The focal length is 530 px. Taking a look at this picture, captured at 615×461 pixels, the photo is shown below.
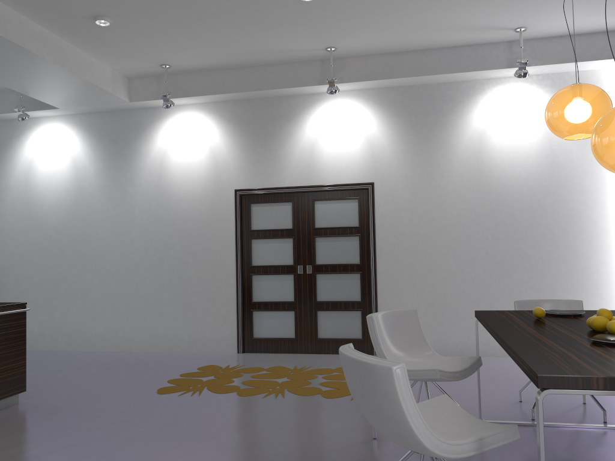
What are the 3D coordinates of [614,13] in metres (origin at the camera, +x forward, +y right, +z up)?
(5.22, 3.01, 2.13)

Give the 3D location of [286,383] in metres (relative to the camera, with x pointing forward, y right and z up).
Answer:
(5.00, -0.20, -1.44)

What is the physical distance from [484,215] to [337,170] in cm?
179

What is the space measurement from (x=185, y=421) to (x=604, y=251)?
473 cm

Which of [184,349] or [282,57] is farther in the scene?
[184,349]

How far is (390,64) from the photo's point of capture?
20.1 feet

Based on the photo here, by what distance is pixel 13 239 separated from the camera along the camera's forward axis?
7.39 m

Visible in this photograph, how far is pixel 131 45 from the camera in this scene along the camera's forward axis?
5732 mm

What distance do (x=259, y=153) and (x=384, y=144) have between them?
1554 millimetres

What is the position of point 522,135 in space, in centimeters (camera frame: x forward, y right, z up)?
(607, 245, 108)

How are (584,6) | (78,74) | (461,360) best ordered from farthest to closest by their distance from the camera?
(78,74) > (584,6) > (461,360)

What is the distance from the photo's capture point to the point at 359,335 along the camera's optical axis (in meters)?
6.40

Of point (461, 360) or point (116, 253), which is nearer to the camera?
point (461, 360)

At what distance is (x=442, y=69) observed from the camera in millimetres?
5992

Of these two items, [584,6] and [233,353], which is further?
[233,353]

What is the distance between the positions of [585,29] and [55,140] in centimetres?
667

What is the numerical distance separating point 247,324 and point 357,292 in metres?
1.45

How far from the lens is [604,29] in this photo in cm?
560

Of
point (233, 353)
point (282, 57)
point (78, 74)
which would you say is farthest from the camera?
point (233, 353)

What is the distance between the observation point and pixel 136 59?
611cm

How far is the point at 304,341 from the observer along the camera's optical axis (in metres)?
6.51

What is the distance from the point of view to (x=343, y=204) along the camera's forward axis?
650cm

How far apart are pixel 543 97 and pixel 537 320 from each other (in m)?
3.78
